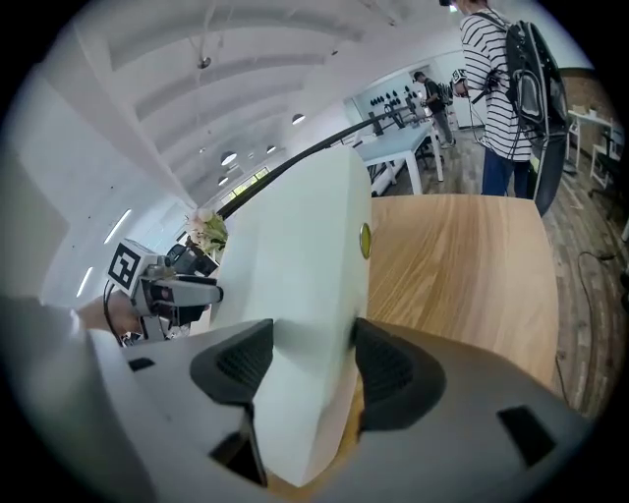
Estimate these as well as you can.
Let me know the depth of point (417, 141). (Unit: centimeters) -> 75.9 cm
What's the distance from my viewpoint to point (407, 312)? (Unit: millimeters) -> 177 mm
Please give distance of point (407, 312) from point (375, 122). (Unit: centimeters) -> 281.3 cm
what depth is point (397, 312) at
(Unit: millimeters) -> 186 mm
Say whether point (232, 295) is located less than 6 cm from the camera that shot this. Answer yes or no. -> No
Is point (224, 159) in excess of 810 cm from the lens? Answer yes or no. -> No
